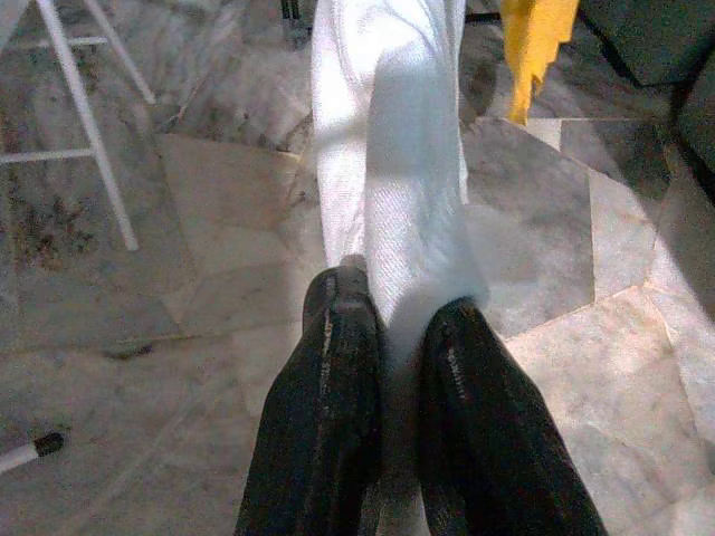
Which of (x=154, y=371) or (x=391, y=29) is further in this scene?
(x=154, y=371)

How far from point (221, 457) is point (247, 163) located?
56.3 centimetres

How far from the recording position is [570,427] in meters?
0.699

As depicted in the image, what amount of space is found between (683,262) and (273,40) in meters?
1.052

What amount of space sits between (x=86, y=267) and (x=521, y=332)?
0.780 m

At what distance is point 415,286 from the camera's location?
0.070 metres

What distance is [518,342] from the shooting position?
76.2cm

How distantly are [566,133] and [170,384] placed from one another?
941mm

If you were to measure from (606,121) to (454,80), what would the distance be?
1.096 meters

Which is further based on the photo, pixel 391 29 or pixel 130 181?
pixel 130 181

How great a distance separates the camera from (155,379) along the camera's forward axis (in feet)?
2.357

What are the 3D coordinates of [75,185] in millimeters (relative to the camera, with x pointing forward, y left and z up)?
(894, 568, 162)

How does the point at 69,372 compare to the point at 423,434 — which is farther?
the point at 69,372

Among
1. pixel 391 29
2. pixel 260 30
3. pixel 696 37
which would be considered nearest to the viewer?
pixel 391 29

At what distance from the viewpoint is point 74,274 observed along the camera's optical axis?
0.805m

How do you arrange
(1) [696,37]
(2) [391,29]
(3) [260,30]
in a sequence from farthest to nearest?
(3) [260,30]
(1) [696,37]
(2) [391,29]

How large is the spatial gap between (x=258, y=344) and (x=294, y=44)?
0.774 metres

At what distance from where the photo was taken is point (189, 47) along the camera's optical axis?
1.127 m

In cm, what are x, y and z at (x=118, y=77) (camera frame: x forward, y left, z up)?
(106.1, 57.1, 45.0)

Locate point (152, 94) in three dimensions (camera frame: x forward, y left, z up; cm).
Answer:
(101.6, 47.1, 39.2)

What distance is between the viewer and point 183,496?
0.636 m

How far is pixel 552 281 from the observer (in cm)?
81.8

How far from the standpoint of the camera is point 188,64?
3.588 feet
